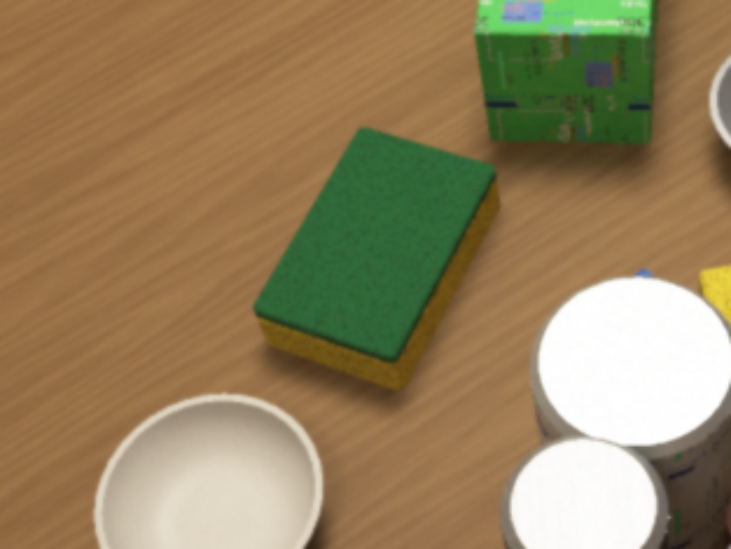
1. How far off is the spot at pixel <400, 332> from whoever took this picture? I need it in cm. Answer in JSON.
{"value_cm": 65.8}
2. What's the distance from my viewpoint to the spot at pixel <379, 213>? I need it in cm. Answer in JSON.
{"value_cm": 69.4}
3. Distance between the spot at pixel <138, 517> and the sponge at <379, 258> please
I need it in cm. Answer in JSON.
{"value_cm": 14.9}
4. Given 200 cm, is the sponge at <379, 258> nearer the camera than that? Answer in JSON.
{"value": true}
5. Estimate depth: the spot at pixel <475, 183>. I need it in cm. Answer in JSON.
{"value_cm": 69.5}
6. Which is closer: the spot at pixel <559, 332>, the spot at pixel <267, 435>? Answer in JSON.
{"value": "spot at pixel <559, 332>"}
7. Range to the spot at pixel <138, 517>? I need it in cm. Answer in JSON.
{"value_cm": 65.4}
8. i need the depth for the spot at pixel <519, 487>
I need it in cm. Answer in JSON.
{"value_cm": 49.8}
